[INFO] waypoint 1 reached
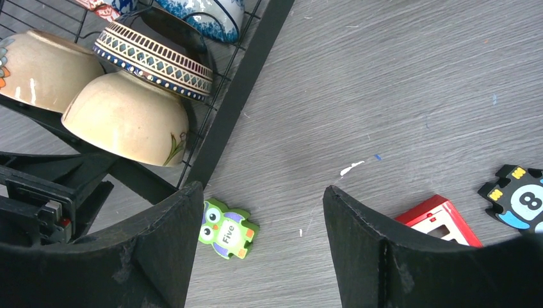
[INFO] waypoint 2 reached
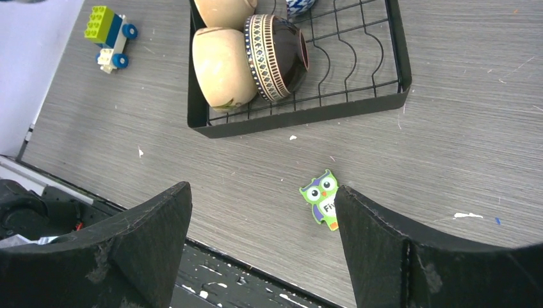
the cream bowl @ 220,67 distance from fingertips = 23.0 centimetres
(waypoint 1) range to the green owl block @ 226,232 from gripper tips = 18.0 centimetres
